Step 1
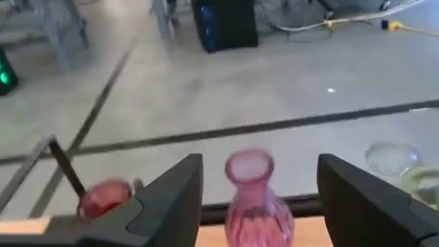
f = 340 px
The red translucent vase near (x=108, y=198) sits 0.27 m from the camera.
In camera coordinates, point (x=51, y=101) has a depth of 2.58 m.
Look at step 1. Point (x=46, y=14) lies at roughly 2.71 m from the camera.
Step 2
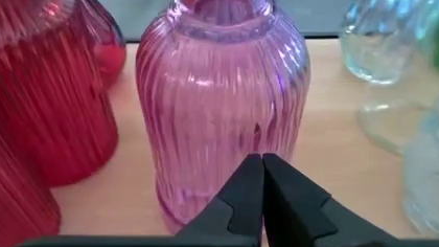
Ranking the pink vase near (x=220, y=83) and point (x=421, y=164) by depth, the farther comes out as point (x=421, y=164).
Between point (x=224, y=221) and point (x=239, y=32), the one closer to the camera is point (x=224, y=221).
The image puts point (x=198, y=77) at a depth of 0.10 m.
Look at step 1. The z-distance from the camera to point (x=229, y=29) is 2.64 m.
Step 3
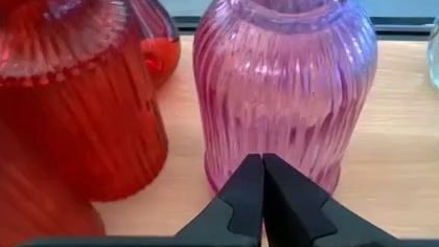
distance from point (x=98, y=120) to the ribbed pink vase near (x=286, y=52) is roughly 0.08 m
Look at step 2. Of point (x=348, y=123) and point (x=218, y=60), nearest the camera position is point (x=218, y=60).
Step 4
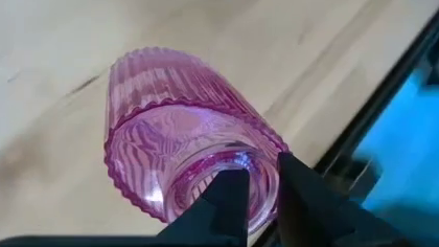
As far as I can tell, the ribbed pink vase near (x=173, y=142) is 0.12 m from the camera.
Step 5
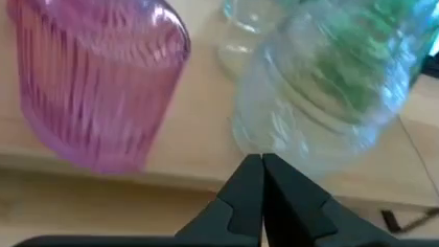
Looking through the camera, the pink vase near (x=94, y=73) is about 0.11 m away.
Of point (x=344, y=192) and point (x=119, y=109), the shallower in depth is point (x=119, y=109).
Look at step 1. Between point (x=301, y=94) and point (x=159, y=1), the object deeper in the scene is point (x=159, y=1).
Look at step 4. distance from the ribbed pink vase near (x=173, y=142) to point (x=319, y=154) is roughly 0.32 m
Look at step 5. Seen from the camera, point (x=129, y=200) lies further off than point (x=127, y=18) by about 0.08 m.
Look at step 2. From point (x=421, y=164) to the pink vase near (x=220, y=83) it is 0.14 m.
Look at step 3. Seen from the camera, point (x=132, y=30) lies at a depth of 0.13 m.
